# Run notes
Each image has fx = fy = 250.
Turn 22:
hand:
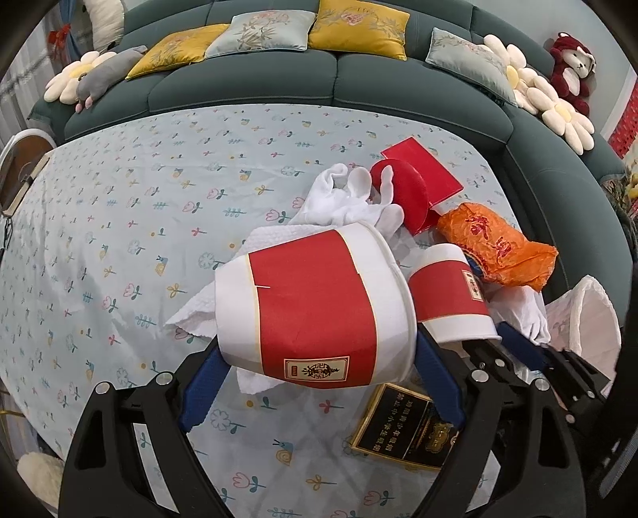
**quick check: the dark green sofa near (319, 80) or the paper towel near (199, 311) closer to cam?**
paper towel

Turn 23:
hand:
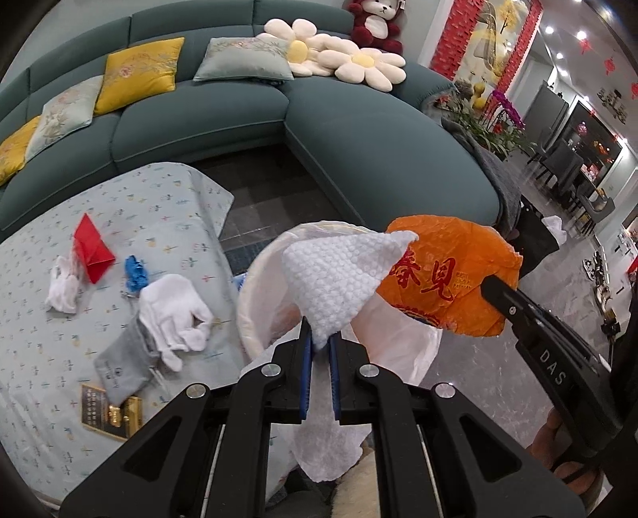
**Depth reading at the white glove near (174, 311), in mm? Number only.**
233

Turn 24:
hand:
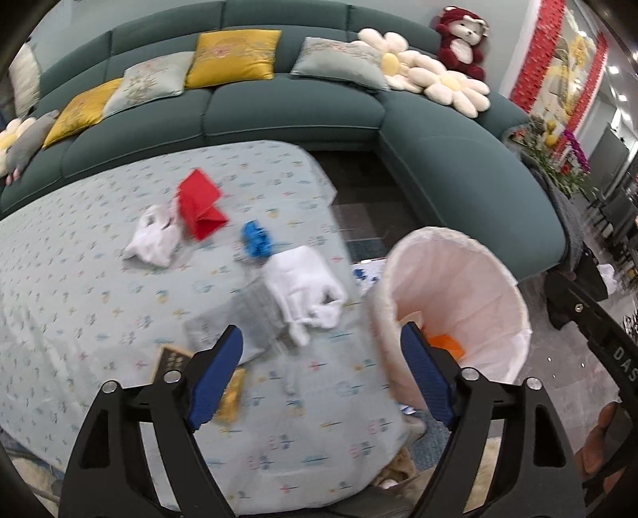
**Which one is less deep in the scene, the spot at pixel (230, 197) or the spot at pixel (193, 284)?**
spot at pixel (193, 284)

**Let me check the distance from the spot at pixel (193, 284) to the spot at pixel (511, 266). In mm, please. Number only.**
663

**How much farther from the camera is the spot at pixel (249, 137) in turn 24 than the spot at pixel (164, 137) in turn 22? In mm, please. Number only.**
473

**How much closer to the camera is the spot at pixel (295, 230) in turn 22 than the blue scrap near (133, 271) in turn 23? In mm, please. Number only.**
54

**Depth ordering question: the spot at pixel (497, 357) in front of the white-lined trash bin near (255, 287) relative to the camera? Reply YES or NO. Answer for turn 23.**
NO

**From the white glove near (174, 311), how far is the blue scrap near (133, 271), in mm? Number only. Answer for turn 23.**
92

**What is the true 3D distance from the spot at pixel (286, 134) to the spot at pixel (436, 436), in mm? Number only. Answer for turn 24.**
1131

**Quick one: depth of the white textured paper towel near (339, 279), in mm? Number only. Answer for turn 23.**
116

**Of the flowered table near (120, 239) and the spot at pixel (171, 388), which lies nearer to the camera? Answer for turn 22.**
spot at pixel (171, 388)

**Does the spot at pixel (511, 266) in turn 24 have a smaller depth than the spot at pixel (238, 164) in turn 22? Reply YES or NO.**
NO

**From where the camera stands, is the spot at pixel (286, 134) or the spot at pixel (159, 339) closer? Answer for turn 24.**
spot at pixel (159, 339)

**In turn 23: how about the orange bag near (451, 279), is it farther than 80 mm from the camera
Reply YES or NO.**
YES

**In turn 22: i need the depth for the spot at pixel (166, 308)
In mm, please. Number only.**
178

